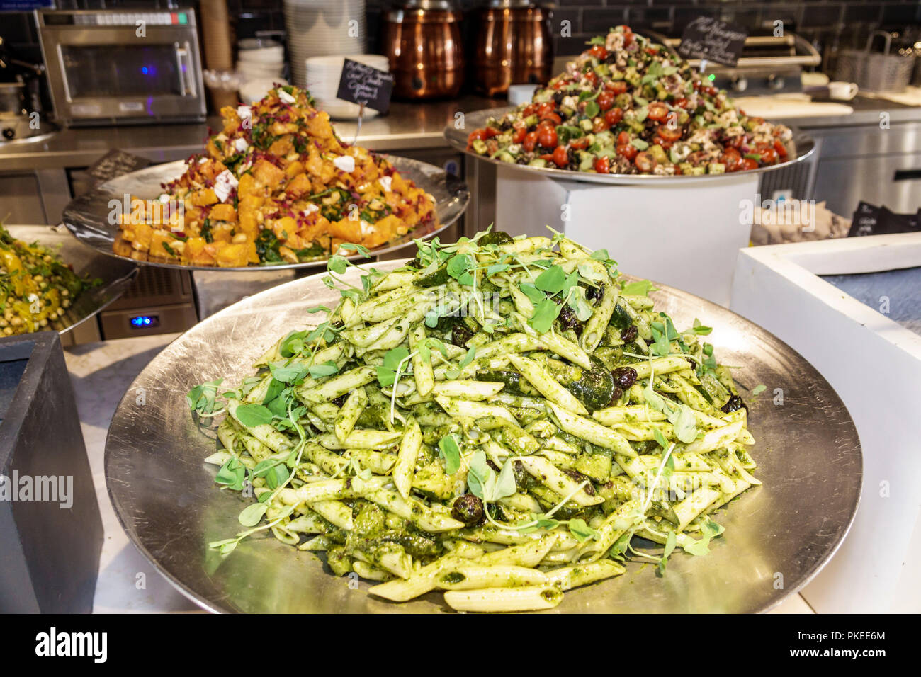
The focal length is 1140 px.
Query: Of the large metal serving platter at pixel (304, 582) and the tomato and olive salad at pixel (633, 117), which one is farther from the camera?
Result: That's the tomato and olive salad.
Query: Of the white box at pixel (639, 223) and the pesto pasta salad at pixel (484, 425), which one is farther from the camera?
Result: That's the white box.
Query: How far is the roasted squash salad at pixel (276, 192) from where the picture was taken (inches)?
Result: 51 in.
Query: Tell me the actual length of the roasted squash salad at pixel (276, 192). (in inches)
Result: Somewhere around 14 in.
